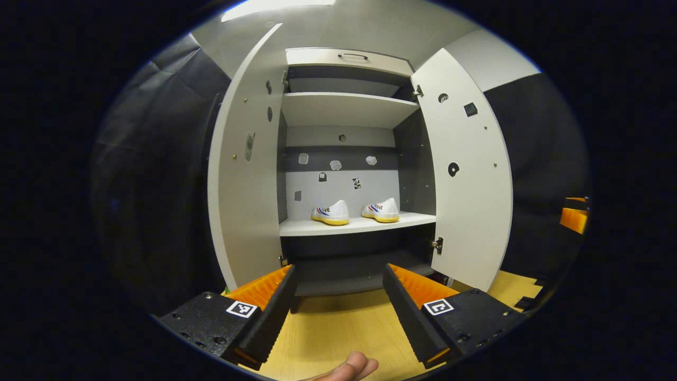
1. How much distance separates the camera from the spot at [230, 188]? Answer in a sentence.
The camera's distance to the spot at [230, 188] comes out to 17.0 centimetres.
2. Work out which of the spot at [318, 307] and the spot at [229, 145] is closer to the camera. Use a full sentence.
Of the spot at [229, 145] and the spot at [318, 307], the one nearer the lens is the spot at [229, 145].
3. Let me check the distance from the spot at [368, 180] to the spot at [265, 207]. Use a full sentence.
distance from the spot at [368, 180] to the spot at [265, 207] is roughly 51.9 centimetres
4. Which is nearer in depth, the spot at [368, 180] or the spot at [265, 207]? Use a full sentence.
The spot at [368, 180] and the spot at [265, 207] differ in depth, and the closer of them is the spot at [265, 207].
